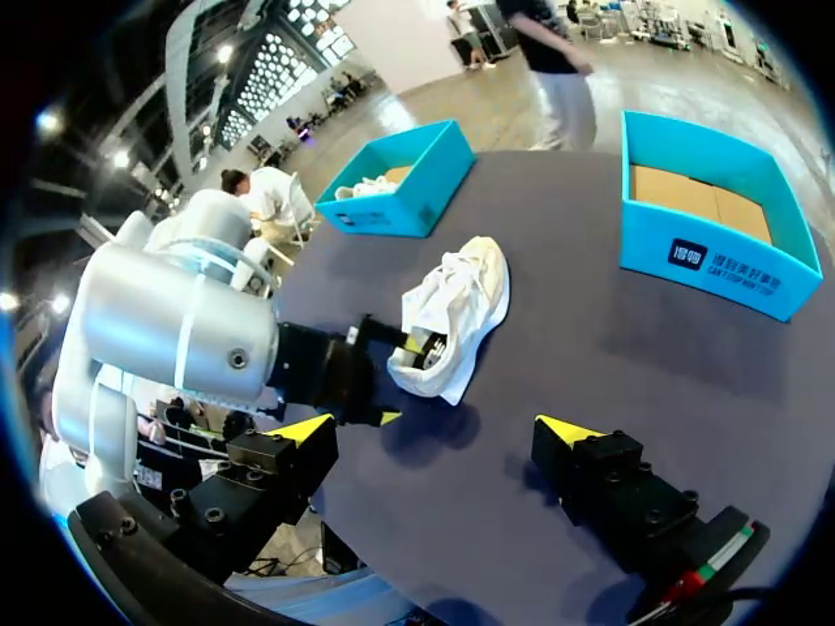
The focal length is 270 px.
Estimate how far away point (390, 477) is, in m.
0.40
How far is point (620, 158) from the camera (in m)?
0.44
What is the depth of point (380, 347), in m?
0.53
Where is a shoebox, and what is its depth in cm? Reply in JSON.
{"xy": [431, 157], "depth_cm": 53.7}
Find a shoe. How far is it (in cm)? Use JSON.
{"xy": [459, 303], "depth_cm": 36.1}
